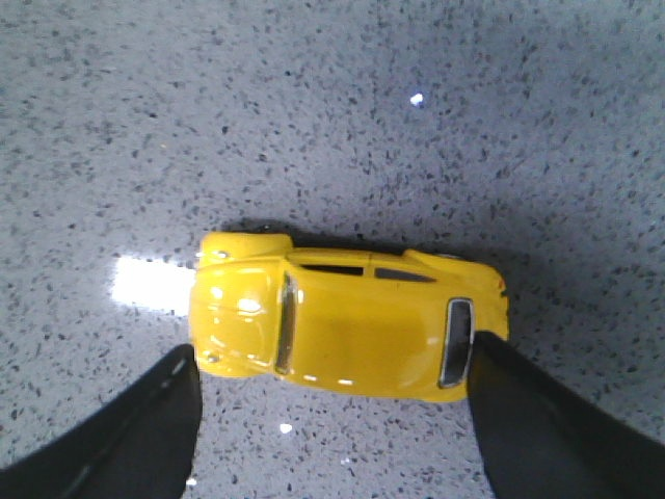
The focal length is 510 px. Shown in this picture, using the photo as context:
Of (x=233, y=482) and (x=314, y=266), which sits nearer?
(x=314, y=266)

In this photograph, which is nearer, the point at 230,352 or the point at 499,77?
the point at 230,352

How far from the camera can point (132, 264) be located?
184mm

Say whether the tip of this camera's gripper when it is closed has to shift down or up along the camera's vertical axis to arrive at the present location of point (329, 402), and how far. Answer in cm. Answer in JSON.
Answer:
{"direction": "down", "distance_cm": 2.7}

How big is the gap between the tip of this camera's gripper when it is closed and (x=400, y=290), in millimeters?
39

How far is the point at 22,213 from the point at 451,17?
0.542ft

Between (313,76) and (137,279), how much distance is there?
9.5cm

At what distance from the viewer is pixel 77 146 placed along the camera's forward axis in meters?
0.183

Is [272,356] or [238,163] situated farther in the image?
[238,163]

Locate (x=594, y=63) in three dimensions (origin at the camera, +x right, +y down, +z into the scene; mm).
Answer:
(88, -58, 172)

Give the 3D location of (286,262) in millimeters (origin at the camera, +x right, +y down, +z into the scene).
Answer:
(-13, 7, 151)

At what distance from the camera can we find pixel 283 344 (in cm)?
14.9

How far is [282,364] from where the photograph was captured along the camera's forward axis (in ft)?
0.490

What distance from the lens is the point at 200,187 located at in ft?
0.594

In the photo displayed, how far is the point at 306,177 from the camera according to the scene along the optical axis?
17.9cm

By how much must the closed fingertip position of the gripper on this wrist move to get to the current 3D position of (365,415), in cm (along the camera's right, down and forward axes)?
(1.0, 3.1, 6.6)

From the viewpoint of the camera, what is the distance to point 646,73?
6.74 inches

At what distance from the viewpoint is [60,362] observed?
187mm

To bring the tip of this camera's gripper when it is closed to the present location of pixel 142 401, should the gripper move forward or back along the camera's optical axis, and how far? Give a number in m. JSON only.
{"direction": "back", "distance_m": 0.029}

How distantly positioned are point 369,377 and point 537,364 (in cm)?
6.8

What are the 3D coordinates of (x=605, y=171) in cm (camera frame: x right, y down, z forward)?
(9.3, -2.2, 17.3)

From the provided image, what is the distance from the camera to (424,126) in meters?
0.176

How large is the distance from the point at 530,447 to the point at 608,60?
141mm

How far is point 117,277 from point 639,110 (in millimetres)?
188

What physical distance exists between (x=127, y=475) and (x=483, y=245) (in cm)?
13.4
